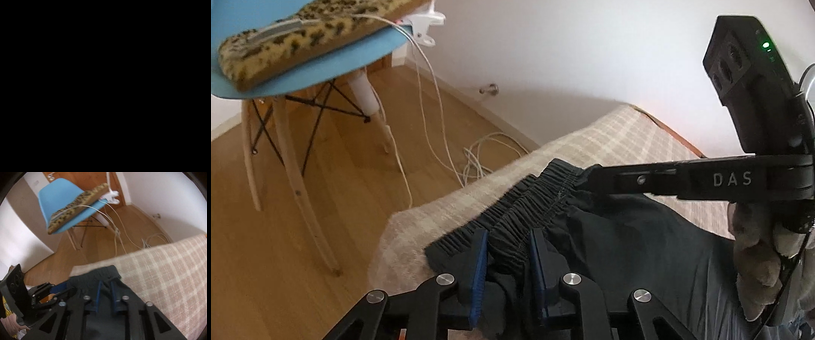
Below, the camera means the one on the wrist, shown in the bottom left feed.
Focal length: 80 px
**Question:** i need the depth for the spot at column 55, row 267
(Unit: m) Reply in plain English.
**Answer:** The spot at column 55, row 267 has a depth from the camera of 0.918m.

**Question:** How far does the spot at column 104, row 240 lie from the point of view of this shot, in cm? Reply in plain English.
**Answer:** The spot at column 104, row 240 has a depth from the camera of 80.9cm.

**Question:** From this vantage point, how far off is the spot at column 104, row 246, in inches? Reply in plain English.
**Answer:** The spot at column 104, row 246 has a depth from the camera of 30.1in.

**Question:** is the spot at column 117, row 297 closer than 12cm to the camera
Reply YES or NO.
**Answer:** YES.

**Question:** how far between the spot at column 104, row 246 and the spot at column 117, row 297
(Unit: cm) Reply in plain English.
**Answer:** Measured in 3D, the distance from the spot at column 104, row 246 to the spot at column 117, row 297 is 71.0cm.

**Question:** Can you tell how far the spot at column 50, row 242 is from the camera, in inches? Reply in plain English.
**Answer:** The distance between the lens and the spot at column 50, row 242 is 41.4in.

